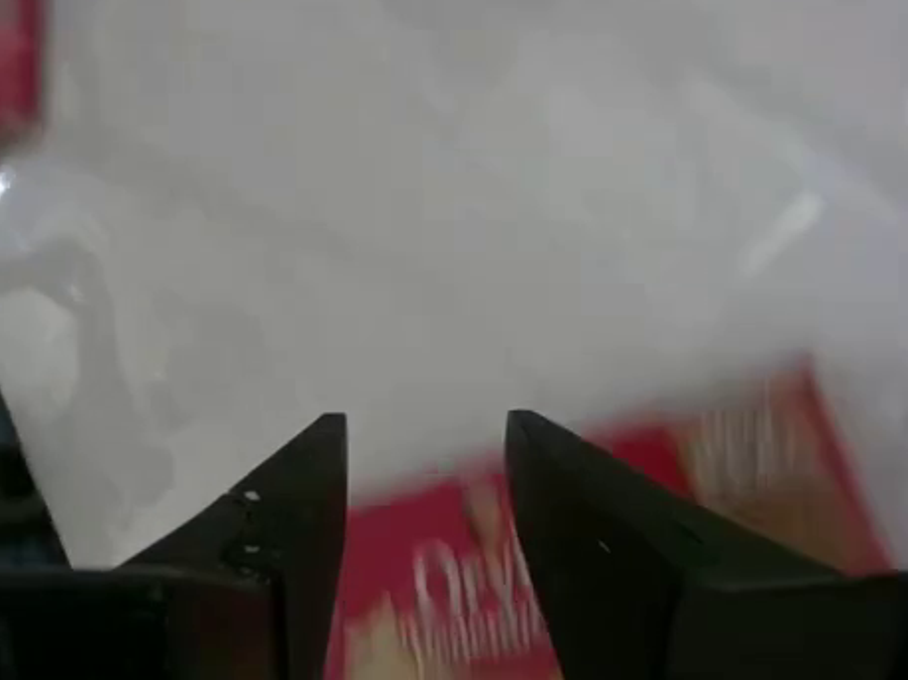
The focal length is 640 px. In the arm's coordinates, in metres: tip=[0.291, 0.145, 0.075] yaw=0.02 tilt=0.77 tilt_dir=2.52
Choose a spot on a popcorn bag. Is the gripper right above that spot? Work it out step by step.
Popcorn bag: pixel (435, 619)
Spot straight below the gripper: (578, 414)
Gap right in the image ≈ -0.033 m
Gap up in the image ≈ -0.054 m
Image right, in the arm's axes = (cos(yaw), sin(yaw)) = (cos(0.02), sin(0.02)) = (1.000, 0.020)
Image up, in the arm's axes = (-sin(yaw), cos(yaw)) = (-0.020, 1.000)
Move = gap right × image right + gap up × image up = -0.033 × (1.000, 0.020) + (-0.054) × (-0.020, 1.000) = (-0.032, -0.055) m
New position = tip + move = (0.291, 0.145) + (-0.032, -0.055) = (0.259, 0.090) m
Length of the move = √((-0.032)² + (-0.055)²) = 0.064 m
Lined up (within 0.02 m)? 0.064 ≥ 0.02, so no
